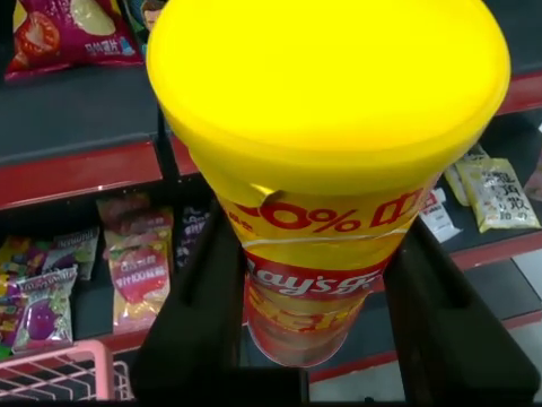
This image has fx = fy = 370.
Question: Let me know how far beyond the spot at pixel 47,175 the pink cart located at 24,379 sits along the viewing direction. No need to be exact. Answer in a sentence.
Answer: How much farther the pink cart located at 24,379 is than the spot at pixel 47,175 from the camera: 10 centimetres.

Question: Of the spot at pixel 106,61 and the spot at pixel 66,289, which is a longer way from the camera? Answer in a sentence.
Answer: Of the spot at pixel 106,61 and the spot at pixel 66,289, the camera is farther from the spot at pixel 66,289.

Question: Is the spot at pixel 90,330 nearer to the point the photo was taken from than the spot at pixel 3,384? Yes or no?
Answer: no

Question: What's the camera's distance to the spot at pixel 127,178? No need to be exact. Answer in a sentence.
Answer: The camera sees the spot at pixel 127,178 at a depth of 38 centimetres.

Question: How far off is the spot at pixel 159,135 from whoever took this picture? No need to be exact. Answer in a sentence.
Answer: The estimated depth of the spot at pixel 159,135 from the camera is 37 centimetres.

